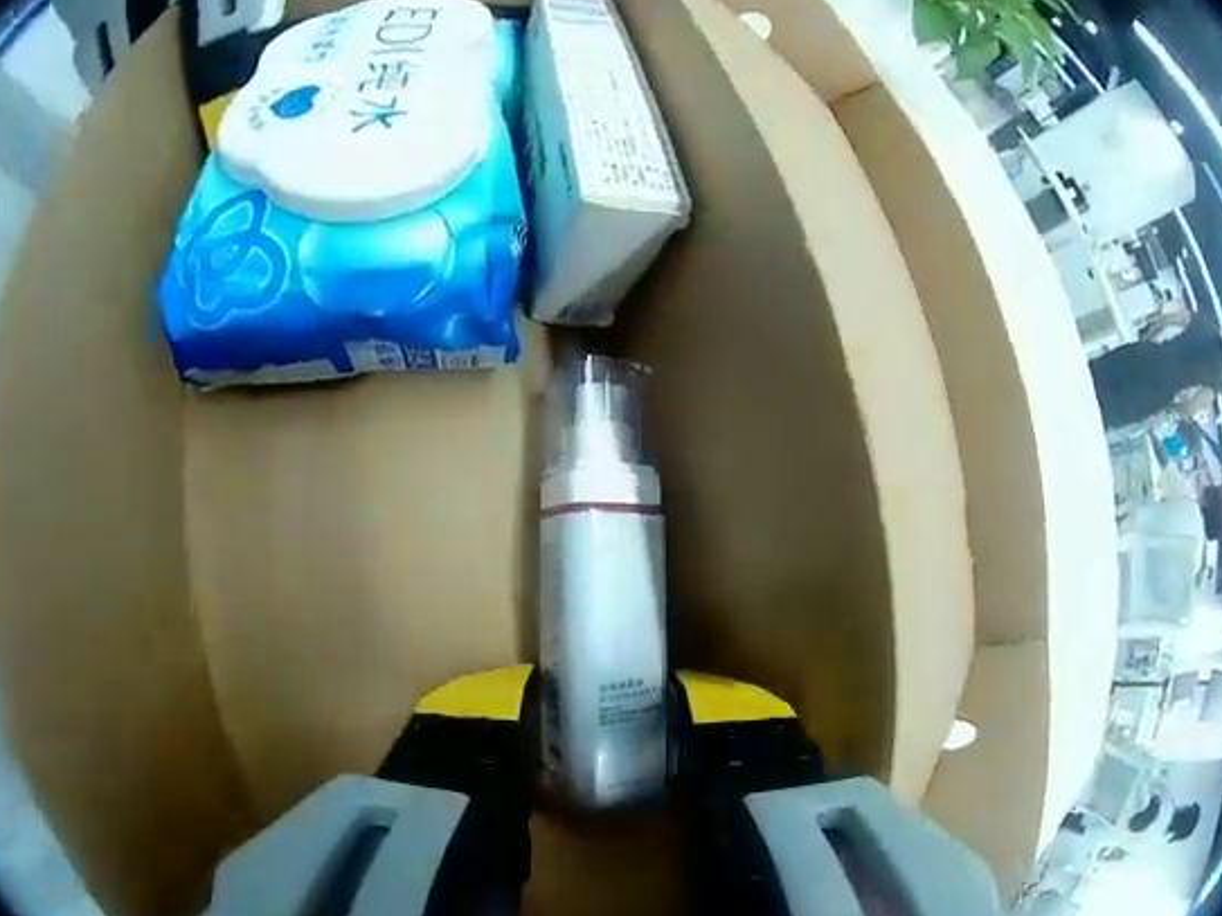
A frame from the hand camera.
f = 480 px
Q1. Report the point-to-point distance between the box near (606, 185) and the bottle near (601, 518).
A: 3.8 centimeters
B: 14.3 centimeters
C: 1.9 centimeters
D: 7.4 centimeters
A1. D: 7.4 centimeters

Q2. The bottle near (601, 518): how wide?
A: 2.8 centimeters
B: 5.4 centimeters
A2. A: 2.8 centimeters

